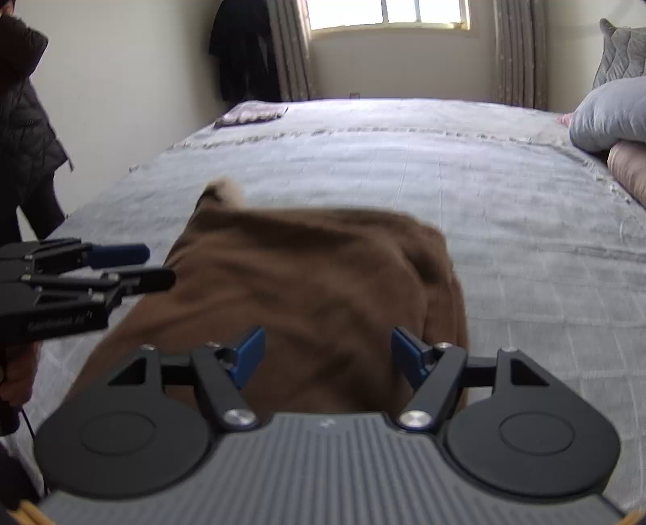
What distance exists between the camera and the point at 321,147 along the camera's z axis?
2.589ft

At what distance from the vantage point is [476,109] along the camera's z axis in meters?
1.098

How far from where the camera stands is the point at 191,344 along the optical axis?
0.209 metres

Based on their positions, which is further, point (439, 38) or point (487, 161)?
point (439, 38)

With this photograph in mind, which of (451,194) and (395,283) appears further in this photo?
(451,194)

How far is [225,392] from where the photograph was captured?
6.9 centimetres

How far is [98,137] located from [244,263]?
168.5cm

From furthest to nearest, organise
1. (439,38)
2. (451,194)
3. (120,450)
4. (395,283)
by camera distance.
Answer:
(439,38) → (451,194) → (395,283) → (120,450)

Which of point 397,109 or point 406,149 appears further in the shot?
point 397,109

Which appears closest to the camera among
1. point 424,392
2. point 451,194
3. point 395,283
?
point 424,392

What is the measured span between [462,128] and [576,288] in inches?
29.66

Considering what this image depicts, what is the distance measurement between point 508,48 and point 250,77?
2124 millimetres

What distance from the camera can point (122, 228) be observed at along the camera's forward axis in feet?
1.858

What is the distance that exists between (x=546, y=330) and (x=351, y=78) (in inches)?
100.08

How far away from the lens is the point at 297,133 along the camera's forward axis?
93.8cm

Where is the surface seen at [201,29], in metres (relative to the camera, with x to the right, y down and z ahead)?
(-1.021, -1.908, 1.725)

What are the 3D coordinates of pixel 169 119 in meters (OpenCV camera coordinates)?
(-1.088, -0.999, 1.698)

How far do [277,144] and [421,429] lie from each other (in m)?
0.926

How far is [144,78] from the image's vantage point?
4.587ft

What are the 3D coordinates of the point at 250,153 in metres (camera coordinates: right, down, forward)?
(-0.228, -0.329, 0.835)

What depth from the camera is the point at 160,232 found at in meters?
0.516

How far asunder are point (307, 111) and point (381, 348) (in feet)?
4.304

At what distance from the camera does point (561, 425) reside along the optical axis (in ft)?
0.147
